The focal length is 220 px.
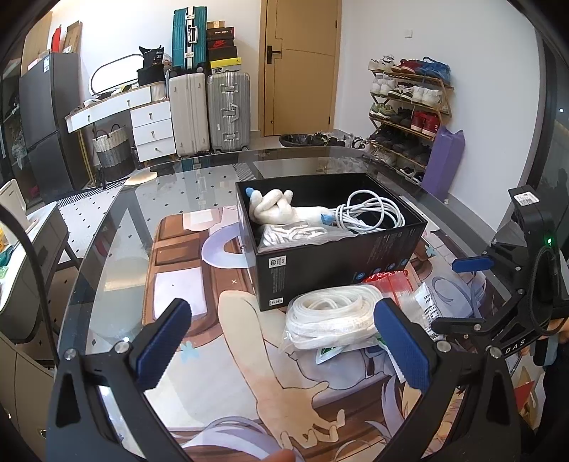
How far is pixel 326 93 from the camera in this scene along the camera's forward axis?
6.988 feet

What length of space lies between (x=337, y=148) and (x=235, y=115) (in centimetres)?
129.6

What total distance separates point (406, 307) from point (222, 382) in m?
0.171

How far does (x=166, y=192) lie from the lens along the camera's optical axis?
375 mm

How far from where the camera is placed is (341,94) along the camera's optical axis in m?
2.093

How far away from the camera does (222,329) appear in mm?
176

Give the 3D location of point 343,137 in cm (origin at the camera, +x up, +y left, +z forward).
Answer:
(97.0, -58.3, 192.8)

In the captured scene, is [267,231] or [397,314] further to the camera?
[267,231]

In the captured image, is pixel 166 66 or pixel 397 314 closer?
pixel 397 314

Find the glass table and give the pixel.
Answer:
(117, 227)

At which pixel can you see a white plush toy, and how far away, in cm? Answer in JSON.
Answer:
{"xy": [274, 210], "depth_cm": 22.3}

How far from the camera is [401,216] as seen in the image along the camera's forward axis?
0.217 m

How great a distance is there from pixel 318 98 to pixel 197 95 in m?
1.424

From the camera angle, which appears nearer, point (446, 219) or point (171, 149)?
point (446, 219)

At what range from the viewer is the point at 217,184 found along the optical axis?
0.400m

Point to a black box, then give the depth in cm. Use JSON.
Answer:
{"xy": [320, 269], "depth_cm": 17.6}

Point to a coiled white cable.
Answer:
(370, 213)

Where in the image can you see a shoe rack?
[408, 106]

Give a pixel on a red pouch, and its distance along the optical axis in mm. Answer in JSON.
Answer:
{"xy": [387, 280], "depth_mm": 195}

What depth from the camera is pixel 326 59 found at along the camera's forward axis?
183.2cm

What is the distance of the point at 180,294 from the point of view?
0.657ft

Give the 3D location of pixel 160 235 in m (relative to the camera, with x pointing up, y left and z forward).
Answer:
(0.001, 0.170, 0.268)

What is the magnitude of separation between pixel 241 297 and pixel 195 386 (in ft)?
0.320
